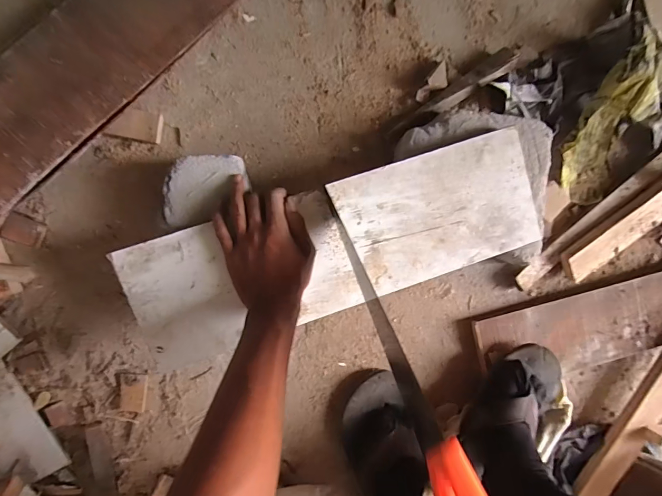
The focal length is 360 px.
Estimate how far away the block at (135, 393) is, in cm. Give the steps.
Edge pixels: (133, 373), (133, 412)
True size ≈ 5.3 cm
Size in pixels = 412 − 373 = 39 px
Depth = focal length × true size ÷ size in pixels = 360 × 5.3 ÷ 39 = 48.9 cm
